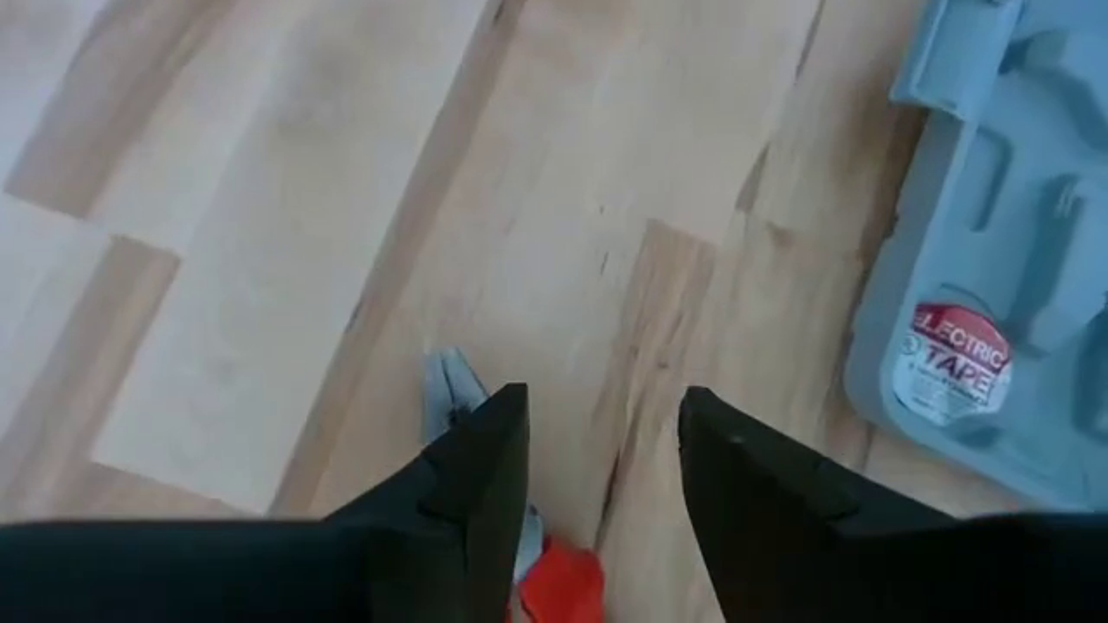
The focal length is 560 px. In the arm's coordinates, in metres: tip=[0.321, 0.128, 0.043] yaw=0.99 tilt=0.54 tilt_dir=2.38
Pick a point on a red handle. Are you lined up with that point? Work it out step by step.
Red handle: at (563, 580)
Going straight down, the gripper lands at: (580, 415)
Error right in the picture ≈ -0.006 m
Error up in the picture ≈ -0.039 m
Picture right, in the arm's axes = (cos(yaw), sin(yaw)) = (cos(0.99), sin(0.99)) = (0.549, 0.836)
Picture up, in the arm's axes = (-sin(yaw), cos(yaw)) = (-0.836, 0.549)
Move = error right * picture right + error up * picture up = -0.006 * (0.549, 0.836) + (-0.039) * (-0.836, 0.549) = (0.029, -0.026) m
Target = tip + move = (0.321, 0.128) + (0.029, -0.026) = (0.350, 0.102) m
Length of the move = sqrt(0.029^2 + (-0.026)^2) = 0.039 m
Lined up (within 0.02 m)? 0.039 >= 0.02, so no
